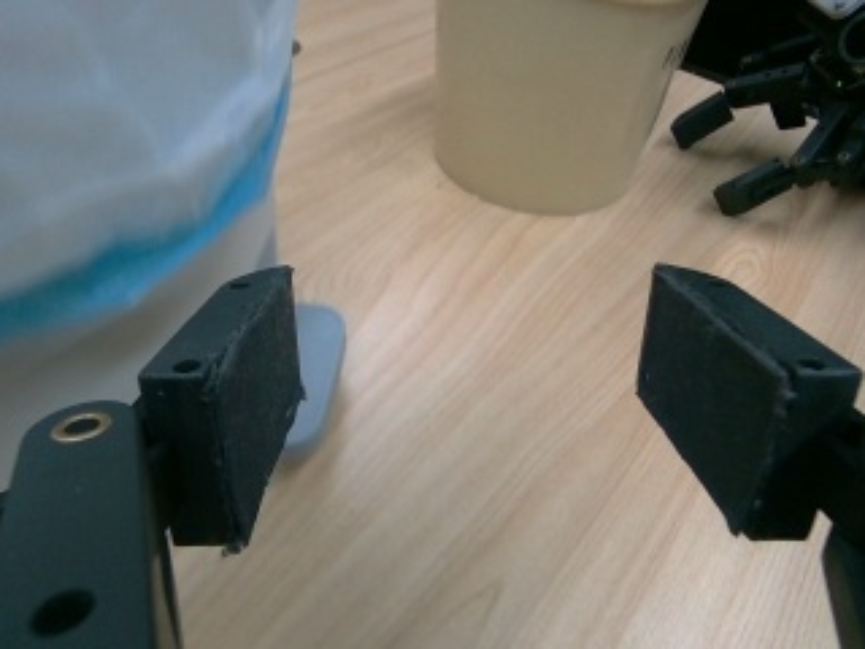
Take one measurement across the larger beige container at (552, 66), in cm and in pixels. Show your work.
True span ≈ 12.4 cm
Opposite edges: (439, 106), (658, 106)
Span in pixels = 658 - 439 = 219 px
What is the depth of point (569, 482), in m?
0.238
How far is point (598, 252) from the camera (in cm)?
34.1
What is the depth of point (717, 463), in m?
0.088
